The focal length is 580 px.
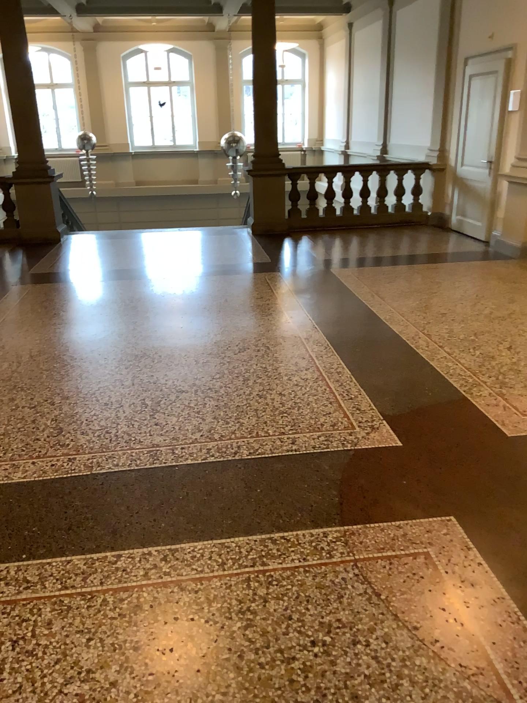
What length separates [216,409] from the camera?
3260 millimetres

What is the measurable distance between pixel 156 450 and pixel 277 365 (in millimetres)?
1221

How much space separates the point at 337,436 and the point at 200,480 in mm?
753

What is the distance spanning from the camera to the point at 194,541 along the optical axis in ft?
7.31

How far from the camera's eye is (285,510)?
239 centimetres

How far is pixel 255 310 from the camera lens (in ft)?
16.3

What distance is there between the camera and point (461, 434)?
9.68 feet

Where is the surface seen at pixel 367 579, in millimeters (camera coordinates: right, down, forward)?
(365, 815, 2020)

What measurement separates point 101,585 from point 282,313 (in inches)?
124

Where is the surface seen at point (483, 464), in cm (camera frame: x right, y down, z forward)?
(101, 55, 267)

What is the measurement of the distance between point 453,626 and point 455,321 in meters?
3.14

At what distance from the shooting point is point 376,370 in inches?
147

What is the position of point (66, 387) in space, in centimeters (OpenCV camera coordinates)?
(-120, 27, 357)

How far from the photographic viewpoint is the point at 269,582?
2.02 meters

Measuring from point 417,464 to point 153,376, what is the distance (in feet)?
5.78

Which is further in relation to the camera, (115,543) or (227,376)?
(227,376)

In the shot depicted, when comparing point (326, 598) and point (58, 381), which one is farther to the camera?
point (58, 381)

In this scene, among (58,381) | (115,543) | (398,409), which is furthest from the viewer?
(58,381)

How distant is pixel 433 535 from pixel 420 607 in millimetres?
376

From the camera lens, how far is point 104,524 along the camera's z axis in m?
2.32

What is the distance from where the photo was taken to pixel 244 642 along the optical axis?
5.85 feet

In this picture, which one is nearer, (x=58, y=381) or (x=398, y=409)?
(x=398, y=409)

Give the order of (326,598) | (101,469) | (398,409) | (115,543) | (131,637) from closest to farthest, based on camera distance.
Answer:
(131,637), (326,598), (115,543), (101,469), (398,409)
